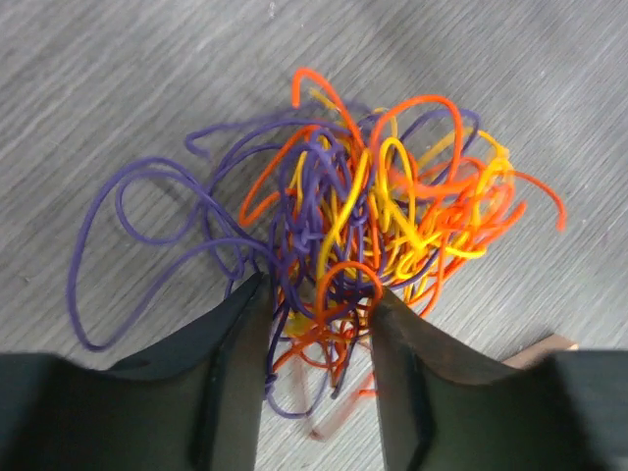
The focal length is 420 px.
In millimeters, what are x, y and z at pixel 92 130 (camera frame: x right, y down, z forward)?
(-69, -33, 133)

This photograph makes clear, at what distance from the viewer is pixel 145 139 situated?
0.139 metres

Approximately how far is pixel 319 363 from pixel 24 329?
0.351ft

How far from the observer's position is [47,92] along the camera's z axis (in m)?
0.127

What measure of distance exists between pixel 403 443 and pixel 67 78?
13.4 cm

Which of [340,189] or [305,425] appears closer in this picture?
[340,189]

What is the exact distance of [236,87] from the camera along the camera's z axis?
5.74 inches

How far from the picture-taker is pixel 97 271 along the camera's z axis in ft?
0.468

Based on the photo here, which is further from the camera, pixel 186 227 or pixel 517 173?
pixel 517 173

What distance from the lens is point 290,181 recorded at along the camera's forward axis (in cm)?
15.4

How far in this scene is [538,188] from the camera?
0.678 feet

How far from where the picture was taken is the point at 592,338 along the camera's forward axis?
24.9cm

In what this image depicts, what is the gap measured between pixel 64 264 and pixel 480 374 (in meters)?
0.130

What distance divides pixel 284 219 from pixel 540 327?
169 millimetres

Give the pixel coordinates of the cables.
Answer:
(373,217)

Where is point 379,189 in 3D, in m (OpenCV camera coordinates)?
(0.021, -0.015, 0.135)

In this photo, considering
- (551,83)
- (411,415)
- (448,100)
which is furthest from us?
(551,83)

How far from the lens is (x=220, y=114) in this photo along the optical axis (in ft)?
0.478
